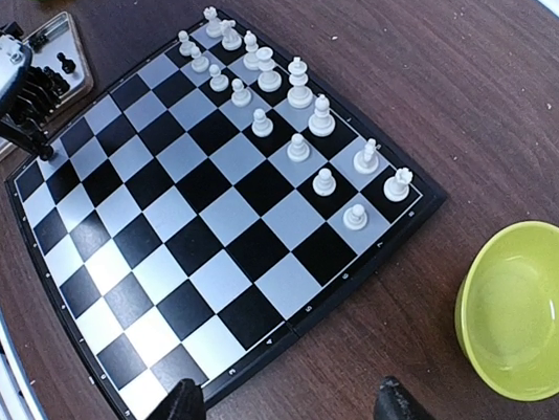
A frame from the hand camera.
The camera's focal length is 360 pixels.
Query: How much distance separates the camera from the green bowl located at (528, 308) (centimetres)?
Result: 20.8 cm, roughly.
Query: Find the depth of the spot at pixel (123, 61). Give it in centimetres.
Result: The depth is 33.0 cm.
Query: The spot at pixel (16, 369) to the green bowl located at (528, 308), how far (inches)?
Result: Around 16.7 in.
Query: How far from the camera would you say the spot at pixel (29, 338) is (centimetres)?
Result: About 24.5 cm.
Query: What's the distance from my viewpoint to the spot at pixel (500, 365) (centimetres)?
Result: Its depth is about 19.9 cm.
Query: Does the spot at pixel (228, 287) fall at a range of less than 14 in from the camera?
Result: Yes
